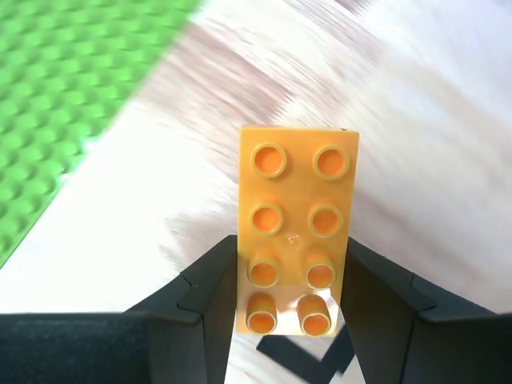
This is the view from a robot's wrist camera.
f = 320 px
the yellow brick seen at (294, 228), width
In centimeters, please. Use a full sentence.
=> Side to side, the width of the yellow brick seen at (294, 228) is about 3.2 centimeters.
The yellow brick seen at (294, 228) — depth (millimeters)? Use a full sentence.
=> In camera coordinates, the yellow brick seen at (294, 228) has a depth of 92 millimeters.
